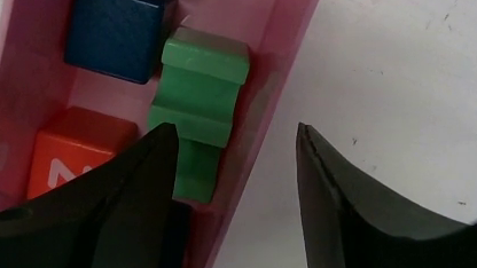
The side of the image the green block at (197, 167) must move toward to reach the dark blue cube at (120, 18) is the left.
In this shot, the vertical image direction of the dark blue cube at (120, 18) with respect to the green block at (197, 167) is up.
